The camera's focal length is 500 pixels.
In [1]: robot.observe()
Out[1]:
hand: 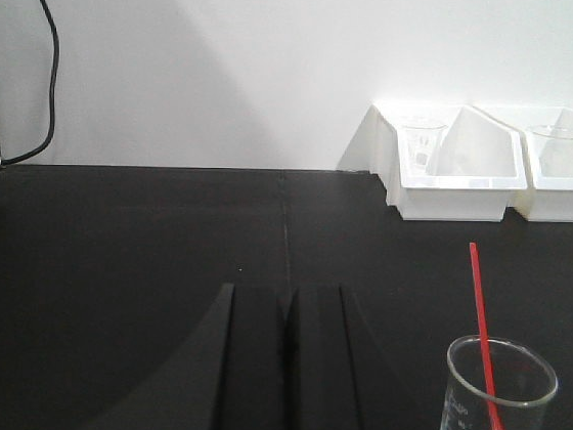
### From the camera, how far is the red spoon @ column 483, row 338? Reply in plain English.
It's about 310 mm away.

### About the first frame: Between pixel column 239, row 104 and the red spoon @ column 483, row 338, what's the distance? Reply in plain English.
It comes to 576 mm.

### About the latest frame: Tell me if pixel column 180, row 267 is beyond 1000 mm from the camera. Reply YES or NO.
NO

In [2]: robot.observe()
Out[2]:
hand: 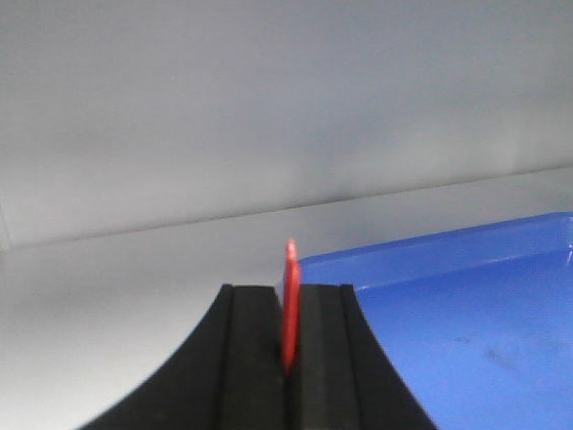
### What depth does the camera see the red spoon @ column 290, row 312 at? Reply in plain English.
Estimated at 96 mm.

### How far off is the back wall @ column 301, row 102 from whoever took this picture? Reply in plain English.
I'd say 574 mm.

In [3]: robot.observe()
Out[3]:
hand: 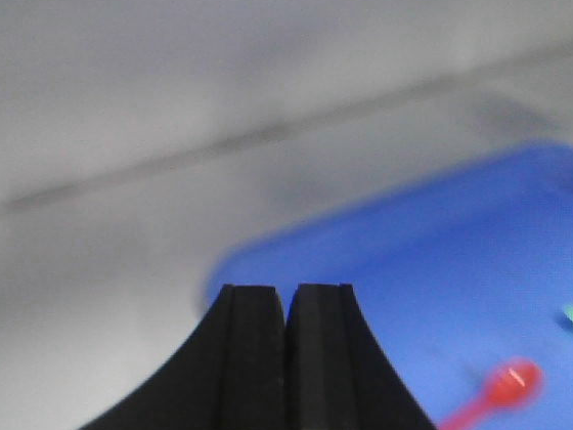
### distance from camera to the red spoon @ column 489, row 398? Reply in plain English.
Looks like 271 mm.

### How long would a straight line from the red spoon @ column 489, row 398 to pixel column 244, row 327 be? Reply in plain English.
About 223 mm, straight-line.

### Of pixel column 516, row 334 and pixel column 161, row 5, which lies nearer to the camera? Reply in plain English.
Pixel column 516, row 334 is nearer.

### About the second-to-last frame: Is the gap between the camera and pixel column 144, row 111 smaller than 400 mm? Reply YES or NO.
NO

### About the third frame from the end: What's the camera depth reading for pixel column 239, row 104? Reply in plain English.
It's about 793 mm away.

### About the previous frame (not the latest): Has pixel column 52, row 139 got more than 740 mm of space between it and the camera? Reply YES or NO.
NO

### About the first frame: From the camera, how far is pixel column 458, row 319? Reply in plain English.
Somewhere near 451 mm.

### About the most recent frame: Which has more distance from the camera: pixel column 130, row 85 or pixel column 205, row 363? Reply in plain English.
Pixel column 130, row 85 is deeper.

